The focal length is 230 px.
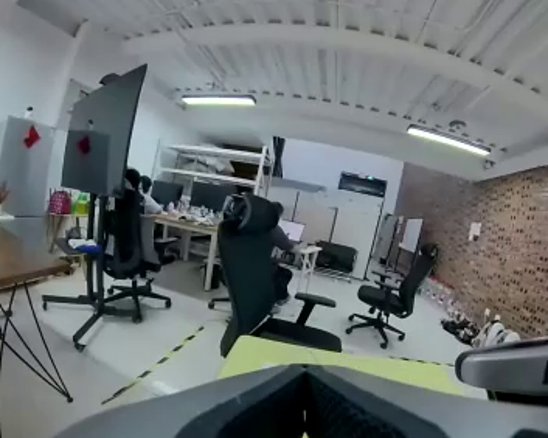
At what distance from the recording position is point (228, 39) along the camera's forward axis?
217.1cm

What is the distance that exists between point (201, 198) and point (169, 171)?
1.16 meters

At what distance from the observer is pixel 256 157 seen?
3531 millimetres

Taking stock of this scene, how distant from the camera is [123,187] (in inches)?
44.16

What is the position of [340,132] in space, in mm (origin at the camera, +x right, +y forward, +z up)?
(1081, 3737, 1457)

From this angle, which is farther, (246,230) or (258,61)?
(258,61)

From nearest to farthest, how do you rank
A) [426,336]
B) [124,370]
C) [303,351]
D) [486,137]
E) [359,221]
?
[303,351], [124,370], [426,336], [486,137], [359,221]

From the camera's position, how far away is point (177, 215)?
2.95m

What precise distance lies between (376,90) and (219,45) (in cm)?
202.6

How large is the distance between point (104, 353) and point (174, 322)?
656mm

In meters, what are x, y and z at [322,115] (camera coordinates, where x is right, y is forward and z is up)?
(0.758, 3.693, 1.712)

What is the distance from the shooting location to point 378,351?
5.936 feet

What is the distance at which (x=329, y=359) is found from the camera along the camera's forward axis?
0.53m

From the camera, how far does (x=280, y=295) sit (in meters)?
2.37

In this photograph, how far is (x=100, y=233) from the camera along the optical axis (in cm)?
145.6

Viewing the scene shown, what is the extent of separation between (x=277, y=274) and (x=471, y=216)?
143.63 inches

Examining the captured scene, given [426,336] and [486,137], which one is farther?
[486,137]

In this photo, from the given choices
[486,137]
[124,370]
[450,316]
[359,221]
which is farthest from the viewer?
[359,221]

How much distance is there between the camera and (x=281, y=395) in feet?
0.22

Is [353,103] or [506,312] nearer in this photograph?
[506,312]

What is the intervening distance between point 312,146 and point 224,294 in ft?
14.11

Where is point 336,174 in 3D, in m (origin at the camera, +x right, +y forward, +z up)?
(1.481, 5.526, 1.093)

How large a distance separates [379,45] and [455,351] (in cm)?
325.8
